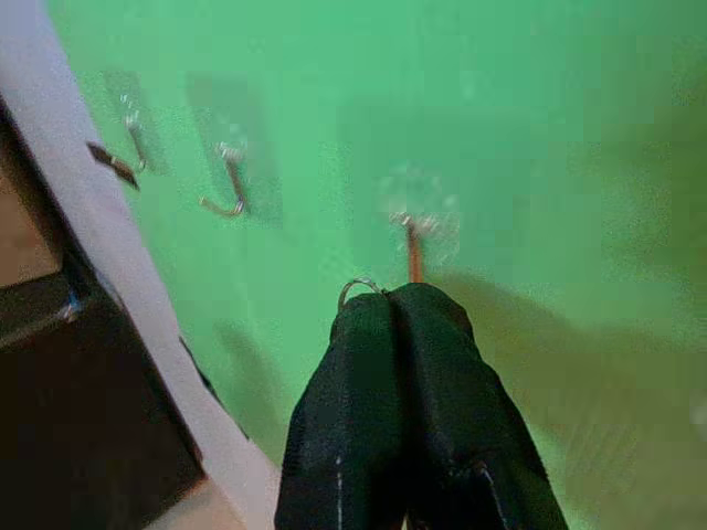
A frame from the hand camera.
> Give me the range from the camera to pixel (229, 19).
around 12.1 cm
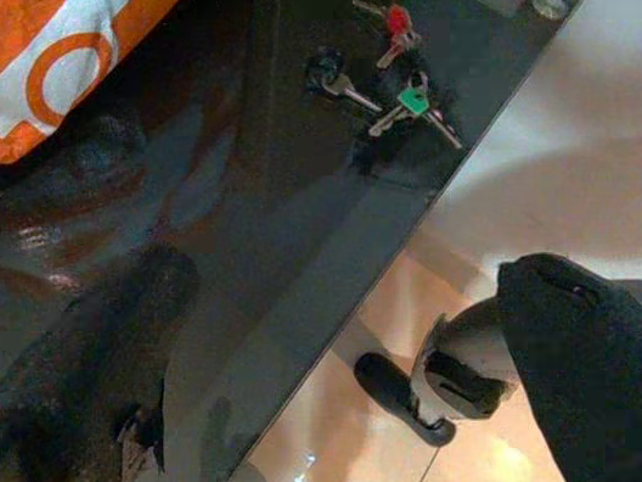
> Give me the range from the camera to the keys at (415, 102).
around 32.3 cm
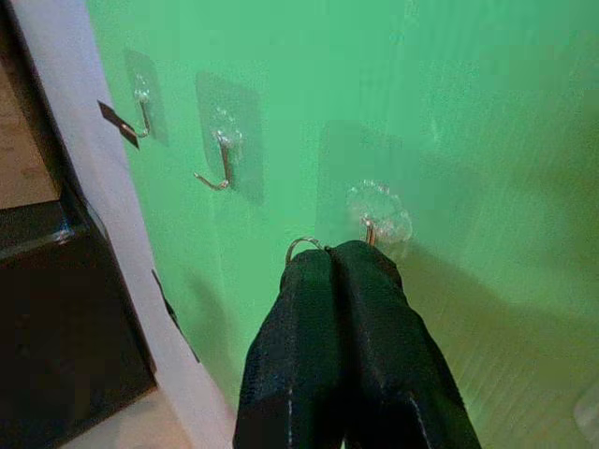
> Give me the range from the camera to pixel (227, 118).
around 15.7 cm
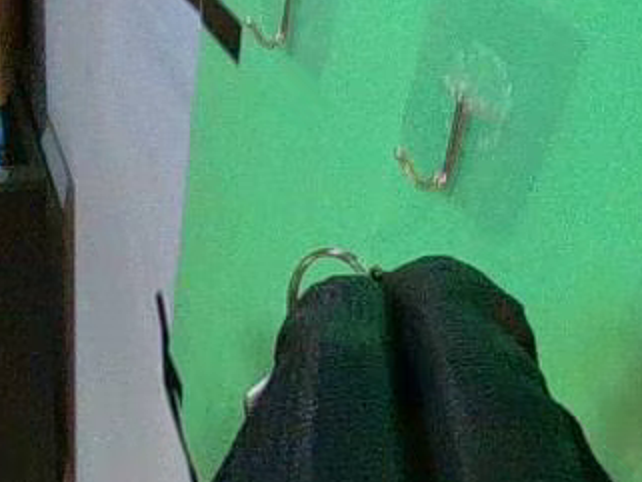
> Give me the range from the camera to pixel (25, 7).
around 79.6 cm
